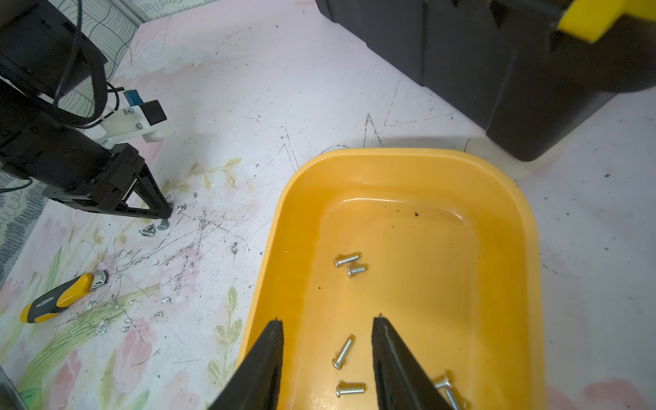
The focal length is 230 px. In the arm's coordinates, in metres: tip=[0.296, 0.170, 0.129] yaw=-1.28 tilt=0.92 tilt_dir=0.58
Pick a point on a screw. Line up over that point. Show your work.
Screw: at (338, 360)
Where the gripper would land: (372, 318)
Error right in the image ≈ -0.029 m
Error up in the image ≈ -0.030 m
Image right, in the arm's axes = (cos(yaw), sin(yaw)) = (cos(-1.28), sin(-1.28)) = (0.287, -0.958)
Image up, in the arm's axes = (-sin(yaw), cos(yaw)) = (0.958, 0.287)
Move = error right · image right + error up · image up = -0.029 · (0.287, -0.958) + (-0.030) · (0.958, 0.287) = (-0.037, 0.019) m
Goal = tip + move = (0.296, 0.170) + (-0.037, 0.019) = (0.259, 0.189) m
Length of the move = √((-0.037)² + 0.019²) = 0.042 m
Lined up already (within 0.02 m)? 0.042 ≥ 0.02, so no
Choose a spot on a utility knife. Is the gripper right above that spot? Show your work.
Utility knife: at (76, 289)
Where the gripper would land: (372, 318)
Error right in the image ≈ -0.423 m
Error up in the image ≈ 0.023 m
Image right, in the arm's axes = (cos(yaw), sin(yaw)) = (cos(-1.28), sin(-1.28)) = (0.287, -0.958)
Image up, in the arm's axes = (-sin(yaw), cos(yaw)) = (0.958, 0.287)
Move = error right · image right + error up · image up = -0.423 · (0.287, -0.958) + 0.023 · (0.958, 0.287) = (-0.099, 0.412) m
Goal = tip + move = (0.296, 0.170) + (-0.099, 0.412) = (0.197, 0.582) m
Length of the move = √((-0.099)² + 0.412²) = 0.424 m
Lined up (within 0.02 m)? 0.424 ≥ 0.02, so no
